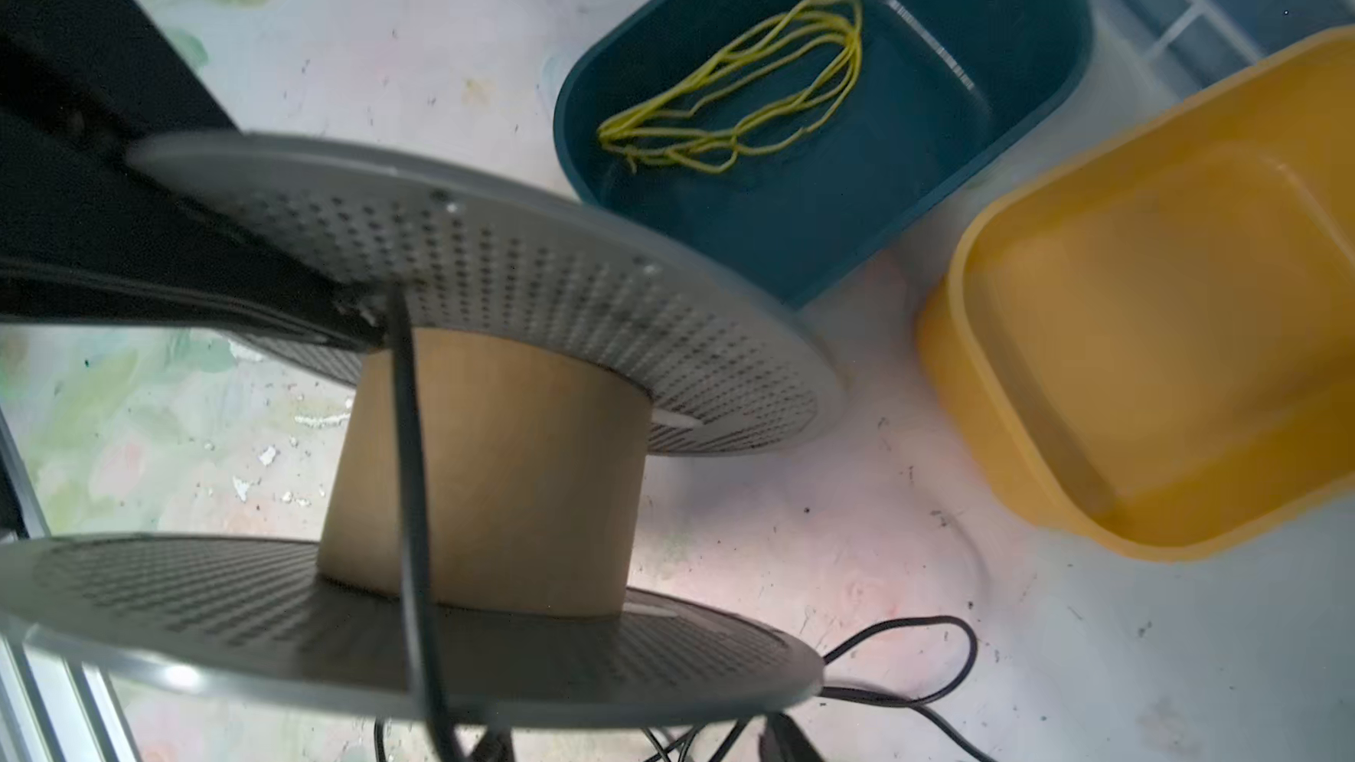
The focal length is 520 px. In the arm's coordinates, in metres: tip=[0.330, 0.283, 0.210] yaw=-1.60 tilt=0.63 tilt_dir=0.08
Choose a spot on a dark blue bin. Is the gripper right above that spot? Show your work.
Dark blue bin: at (974, 39)
Spot straight below the gripper: (656, 605)
Gap right in the picture ≈ 0.183 m
Gap up in the picture ≈ 0.291 m
Picture right, in the arm's axes = (cos(yaw), sin(yaw)) = (cos(-1.60), sin(-1.60)) = (-0.029, -1.000)
Picture up, in the arm's axes = (-sin(yaw), cos(yaw)) = (1.000, -0.029)
Move = gap right × picture right + gap up × picture up = 0.183 × (-0.029, -1.000) + 0.291 × (1.000, -0.029) = (0.286, -0.191) m
Target = tip + move = (0.330, 0.283) + (0.286, -0.191) = (0.616, 0.092) m
Distance to move = √(0.286² + (-0.191)²) = 0.344 m
Lined up (within 0.02 m)? 0.344 ≥ 0.02, so no
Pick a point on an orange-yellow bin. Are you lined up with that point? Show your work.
Orange-yellow bin: at (1137, 320)
Spot straight below the gripper: (656, 605)
Gap right in the picture ≈ 0.265 m
Gap up in the picture ≈ 0.143 m
Picture right, in the arm's axes = (cos(yaw), sin(yaw)) = (cos(-1.60), sin(-1.60)) = (-0.029, -1.000)
Picture up, in the arm's axes = (-sin(yaw), cos(yaw)) = (1.000, -0.029)
Move = gap right × picture right + gap up × picture up = 0.265 × (-0.029, -1.000) + 0.143 × (1.000, -0.029) = (0.135, -0.269) m
Target = tip + move = (0.330, 0.283) + (0.135, -0.269) = (0.465, 0.014) m
Distance to move = √(0.135² + (-0.269)²) = 0.301 m
Lined up (within 0.02 m)? 0.301 ≥ 0.02, so no
